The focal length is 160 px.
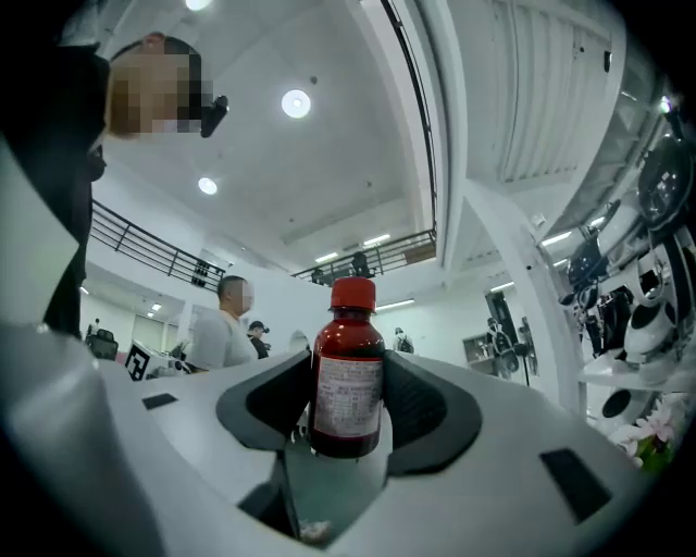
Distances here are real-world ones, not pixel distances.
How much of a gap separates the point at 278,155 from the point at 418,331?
5613mm

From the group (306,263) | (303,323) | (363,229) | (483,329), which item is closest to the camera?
(303,323)

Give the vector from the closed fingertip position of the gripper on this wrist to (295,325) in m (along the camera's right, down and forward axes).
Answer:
(-0.848, 0.723, 2.310)

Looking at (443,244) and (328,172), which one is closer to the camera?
(443,244)

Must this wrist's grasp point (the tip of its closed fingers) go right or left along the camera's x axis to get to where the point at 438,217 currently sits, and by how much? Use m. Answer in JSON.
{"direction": "right", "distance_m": 1.257}

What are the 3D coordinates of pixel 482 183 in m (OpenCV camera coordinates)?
(1.065, -0.748, 1.016)

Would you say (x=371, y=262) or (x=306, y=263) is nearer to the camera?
(x=371, y=262)

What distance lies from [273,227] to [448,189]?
17.733ft

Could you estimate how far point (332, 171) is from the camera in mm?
3864

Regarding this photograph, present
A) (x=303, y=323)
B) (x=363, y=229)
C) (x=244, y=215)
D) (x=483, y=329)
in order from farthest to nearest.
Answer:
(x=363, y=229), (x=244, y=215), (x=483, y=329), (x=303, y=323)

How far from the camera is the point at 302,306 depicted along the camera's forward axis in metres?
2.521

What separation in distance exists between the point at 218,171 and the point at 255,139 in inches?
53.78

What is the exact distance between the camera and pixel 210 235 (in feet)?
15.696

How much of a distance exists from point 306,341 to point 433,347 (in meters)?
3.218

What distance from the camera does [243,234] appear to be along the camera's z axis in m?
5.279

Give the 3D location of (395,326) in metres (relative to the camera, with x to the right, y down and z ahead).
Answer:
(1.212, 1.388, 4.267)

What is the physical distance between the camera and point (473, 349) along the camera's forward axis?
3.296 m

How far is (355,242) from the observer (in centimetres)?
663.1

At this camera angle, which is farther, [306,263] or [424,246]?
[306,263]

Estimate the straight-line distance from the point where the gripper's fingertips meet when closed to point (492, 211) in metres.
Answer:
1.422

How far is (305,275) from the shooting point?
5.130m

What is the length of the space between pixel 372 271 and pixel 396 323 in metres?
1.573

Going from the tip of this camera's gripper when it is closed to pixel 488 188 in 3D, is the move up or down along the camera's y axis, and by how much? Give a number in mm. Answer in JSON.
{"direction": "up", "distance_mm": 736}

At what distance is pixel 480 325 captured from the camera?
134.91 inches

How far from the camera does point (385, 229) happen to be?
6.085m

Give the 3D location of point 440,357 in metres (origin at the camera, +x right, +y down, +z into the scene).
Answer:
(2.250, 2.034, 3.554)

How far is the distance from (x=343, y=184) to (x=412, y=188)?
190.7cm
